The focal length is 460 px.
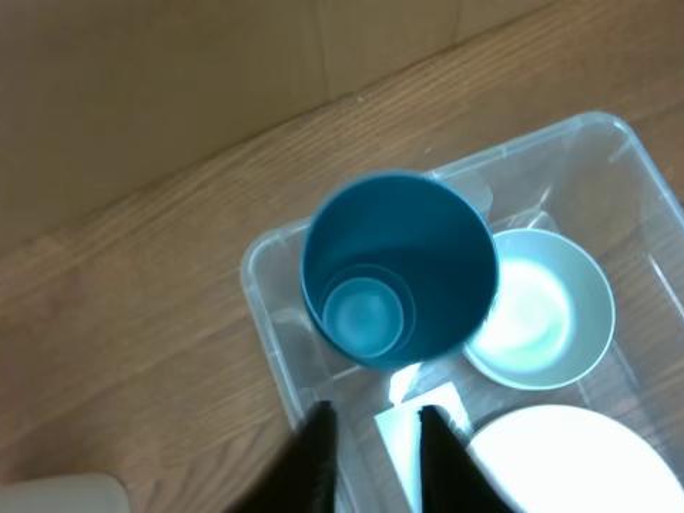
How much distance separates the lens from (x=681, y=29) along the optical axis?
1.537 feet

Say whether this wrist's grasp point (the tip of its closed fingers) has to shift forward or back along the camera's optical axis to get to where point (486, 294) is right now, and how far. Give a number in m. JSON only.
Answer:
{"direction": "forward", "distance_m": 0.083}

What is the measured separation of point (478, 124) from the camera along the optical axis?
0.459 meters

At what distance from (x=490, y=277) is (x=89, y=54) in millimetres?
304

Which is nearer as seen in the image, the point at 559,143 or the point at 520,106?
the point at 559,143

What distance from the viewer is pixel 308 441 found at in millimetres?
75

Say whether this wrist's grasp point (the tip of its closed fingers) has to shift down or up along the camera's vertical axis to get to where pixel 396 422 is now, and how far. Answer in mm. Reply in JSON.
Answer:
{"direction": "down", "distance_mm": 105}

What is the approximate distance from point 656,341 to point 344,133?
0.335 meters

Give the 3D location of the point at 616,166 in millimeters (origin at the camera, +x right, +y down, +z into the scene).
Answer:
(194, -64, 311)

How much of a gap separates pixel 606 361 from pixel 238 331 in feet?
1.058

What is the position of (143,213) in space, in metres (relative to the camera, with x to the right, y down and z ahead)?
(-0.192, -0.042, 0.465)

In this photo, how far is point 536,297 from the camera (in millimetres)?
375

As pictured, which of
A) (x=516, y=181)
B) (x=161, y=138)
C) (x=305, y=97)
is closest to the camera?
(x=516, y=181)

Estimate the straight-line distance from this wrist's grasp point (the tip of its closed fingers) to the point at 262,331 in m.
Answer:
0.199

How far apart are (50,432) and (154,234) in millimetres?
190

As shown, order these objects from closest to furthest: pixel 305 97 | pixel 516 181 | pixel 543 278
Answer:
pixel 516 181
pixel 543 278
pixel 305 97

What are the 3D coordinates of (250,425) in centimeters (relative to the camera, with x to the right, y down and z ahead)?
(-7.7, 14.3, 39.7)

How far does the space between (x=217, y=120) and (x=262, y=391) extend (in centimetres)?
24.6

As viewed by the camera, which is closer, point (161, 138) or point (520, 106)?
point (161, 138)

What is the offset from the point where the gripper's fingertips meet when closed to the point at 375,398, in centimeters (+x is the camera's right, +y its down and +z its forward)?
(2.2, 8.6, 29.7)

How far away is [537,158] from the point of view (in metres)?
0.315

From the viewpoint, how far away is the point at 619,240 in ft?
1.107

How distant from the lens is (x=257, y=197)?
0.458 metres

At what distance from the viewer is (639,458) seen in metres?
0.325

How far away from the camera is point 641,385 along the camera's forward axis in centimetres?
37.1

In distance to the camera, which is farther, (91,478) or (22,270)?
(22,270)

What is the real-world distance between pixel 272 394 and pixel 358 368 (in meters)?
0.076
